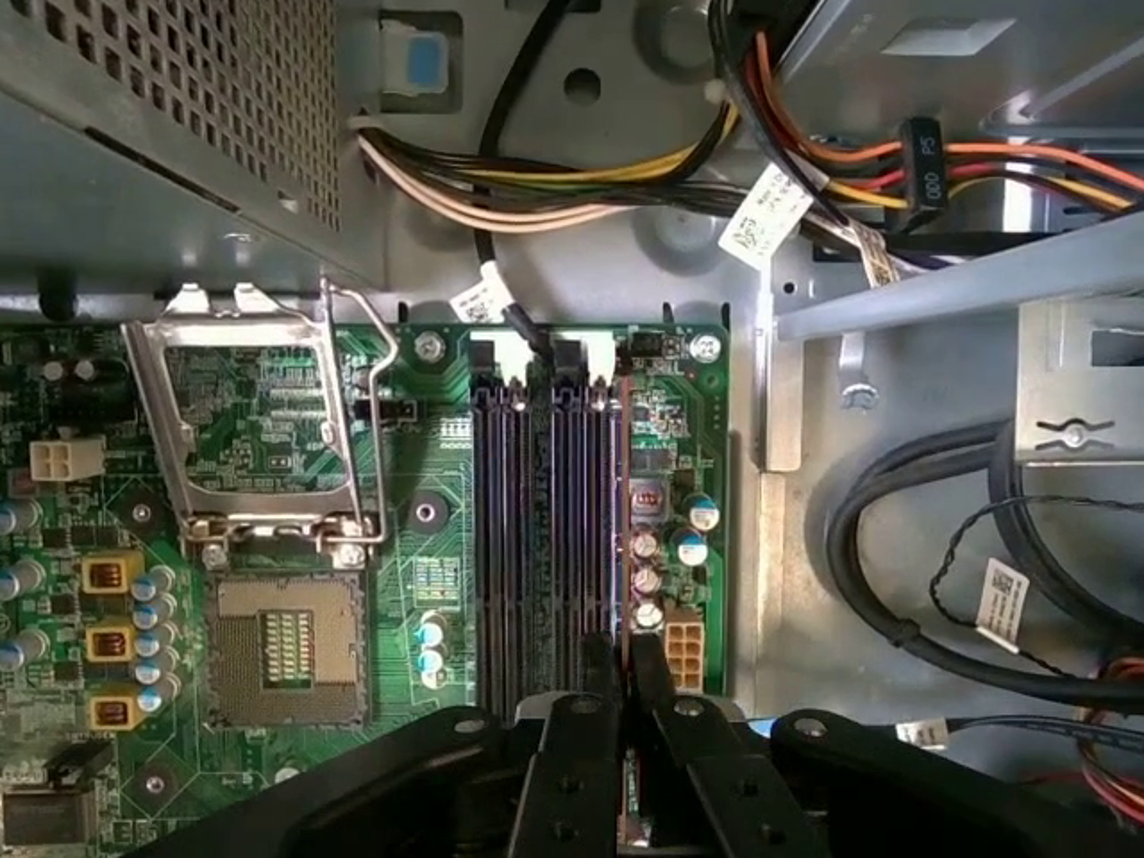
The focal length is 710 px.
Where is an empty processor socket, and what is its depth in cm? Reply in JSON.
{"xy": [277, 635], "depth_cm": 18.9}
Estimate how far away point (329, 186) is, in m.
0.146
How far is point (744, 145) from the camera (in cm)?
18.4
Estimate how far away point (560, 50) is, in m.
0.189
